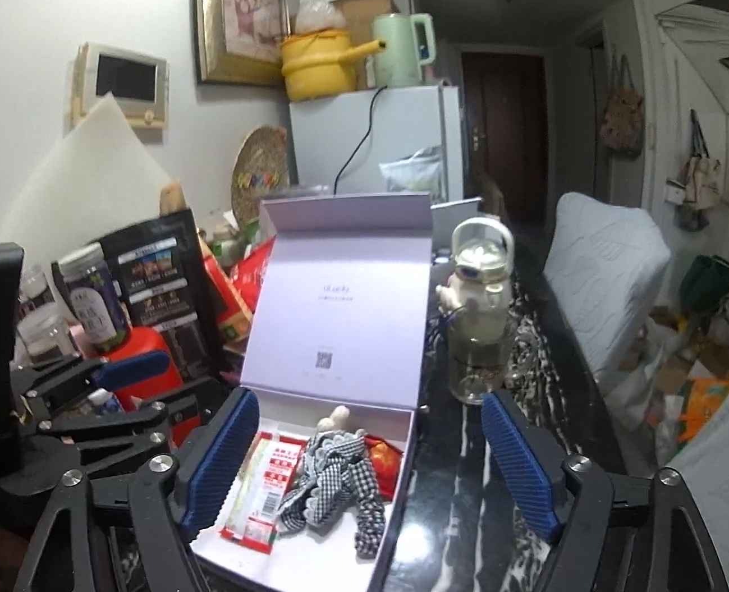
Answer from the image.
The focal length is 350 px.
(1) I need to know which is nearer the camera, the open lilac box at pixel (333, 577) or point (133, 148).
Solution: the open lilac box at pixel (333, 577)
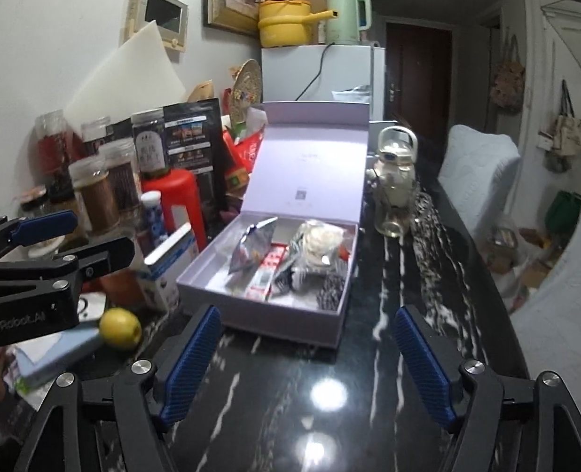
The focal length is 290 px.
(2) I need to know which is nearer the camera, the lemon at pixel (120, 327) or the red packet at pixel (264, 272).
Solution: the lemon
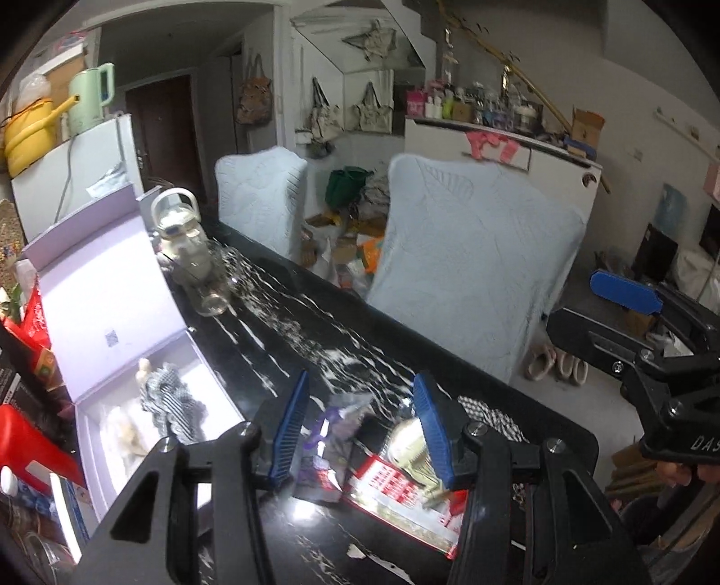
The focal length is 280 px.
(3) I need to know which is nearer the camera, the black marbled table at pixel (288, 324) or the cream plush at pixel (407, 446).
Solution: the cream plush
